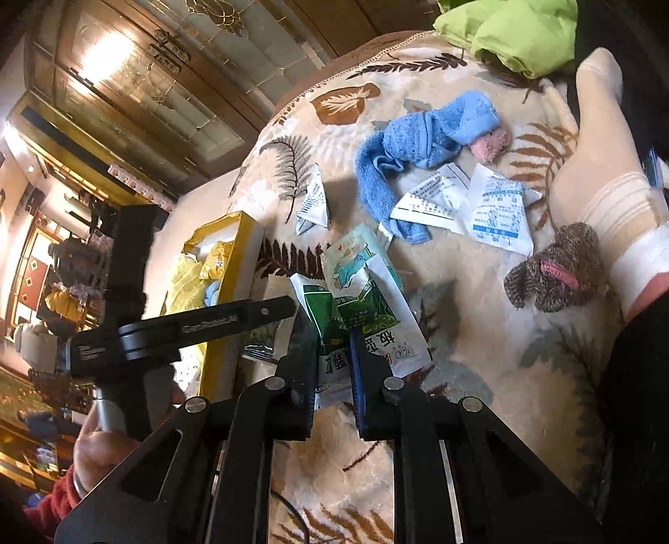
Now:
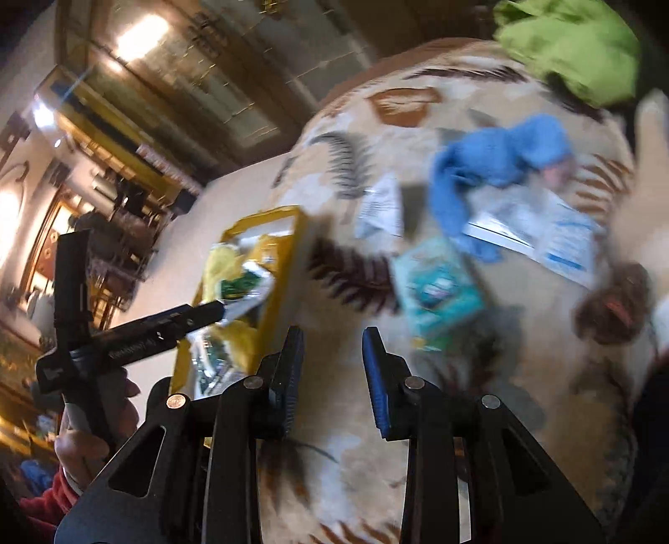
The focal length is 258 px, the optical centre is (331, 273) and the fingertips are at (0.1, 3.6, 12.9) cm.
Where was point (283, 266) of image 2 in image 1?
[229, 269]
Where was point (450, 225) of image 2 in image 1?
[378, 212]
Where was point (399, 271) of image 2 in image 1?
[328, 263]
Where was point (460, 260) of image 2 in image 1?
[382, 245]
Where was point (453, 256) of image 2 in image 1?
[373, 243]
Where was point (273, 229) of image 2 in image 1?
[224, 235]
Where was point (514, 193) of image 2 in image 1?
[441, 172]
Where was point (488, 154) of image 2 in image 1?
[412, 137]
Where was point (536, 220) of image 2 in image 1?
[463, 195]
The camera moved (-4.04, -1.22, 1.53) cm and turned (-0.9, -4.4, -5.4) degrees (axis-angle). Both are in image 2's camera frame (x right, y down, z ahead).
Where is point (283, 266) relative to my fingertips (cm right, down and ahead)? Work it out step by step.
In image 1: (229, 269)
Lens distortion: too large to triangulate
Estimated depth ≈ 25.9 cm
Right of the camera = (x − centre x) × depth / focal length = (283 − 331) × 25.9 / 258 = -4.8 cm
Down from the camera = (y − centre y) × depth / focal length = (266 − 273) × 25.9 / 258 = -0.7 cm
Offset = (right, down, depth) − fingertips = (-4.8, -0.7, 25.9) − (0.1, 3.6, 12.9) = (-4.9, -4.3, 13.0) cm
If I closed now, would that point be between the fingertips? no
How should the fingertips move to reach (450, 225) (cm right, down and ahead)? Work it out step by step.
In image 1: (378, 212)
Lens distortion: too large to triangulate
Estimated depth ≈ 20.3 cm
Right of the camera ≈ 10.2 cm
Down from the camera ≈ -4.1 cm
Offset = (right, down, depth) − fingertips = (10.2, -4.1, 20.3) − (0.1, 3.6, 12.9) = (10.1, -7.7, 7.4) cm
If I closed now, would that point be between the fingertips? no
